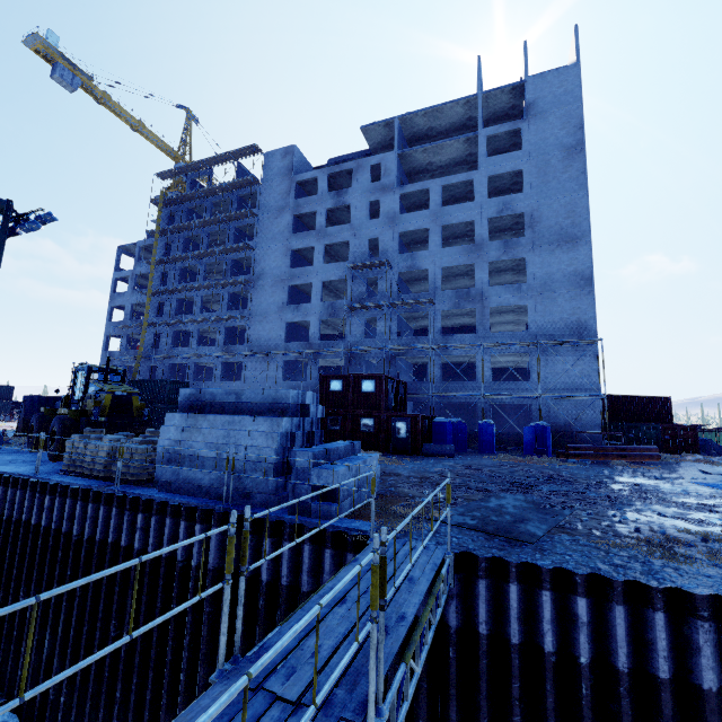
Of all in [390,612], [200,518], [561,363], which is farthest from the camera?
[561,363]

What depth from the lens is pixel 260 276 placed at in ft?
131

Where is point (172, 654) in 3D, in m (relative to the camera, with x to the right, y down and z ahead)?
(-4.42, 6.88, 8.45)

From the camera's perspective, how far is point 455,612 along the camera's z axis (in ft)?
20.9

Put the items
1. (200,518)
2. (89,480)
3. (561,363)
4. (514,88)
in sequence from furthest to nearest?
1. (514,88)
2. (561,363)
3. (89,480)
4. (200,518)

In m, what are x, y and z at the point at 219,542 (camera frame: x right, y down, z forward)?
(-3.33, 4.26, 8.49)

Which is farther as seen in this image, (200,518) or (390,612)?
(200,518)

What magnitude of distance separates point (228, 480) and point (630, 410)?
123ft

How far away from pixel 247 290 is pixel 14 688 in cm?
3475

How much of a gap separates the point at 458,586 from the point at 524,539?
1723 mm

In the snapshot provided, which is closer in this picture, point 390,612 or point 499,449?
point 390,612

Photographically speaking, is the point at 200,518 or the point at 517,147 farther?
the point at 517,147

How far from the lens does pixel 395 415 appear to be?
23609mm

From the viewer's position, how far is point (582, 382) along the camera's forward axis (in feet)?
88.1

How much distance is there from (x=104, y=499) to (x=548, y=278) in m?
30.8

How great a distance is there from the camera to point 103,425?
47.4 feet

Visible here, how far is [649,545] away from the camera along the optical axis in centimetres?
727

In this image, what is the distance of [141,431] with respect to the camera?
1605 cm

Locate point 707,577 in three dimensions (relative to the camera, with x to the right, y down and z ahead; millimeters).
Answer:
(5672, 3532, 5902)

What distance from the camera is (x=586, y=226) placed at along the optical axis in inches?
1118

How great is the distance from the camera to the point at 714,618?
522cm

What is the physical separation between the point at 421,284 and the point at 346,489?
32113 millimetres

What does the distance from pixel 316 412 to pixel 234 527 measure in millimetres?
7280
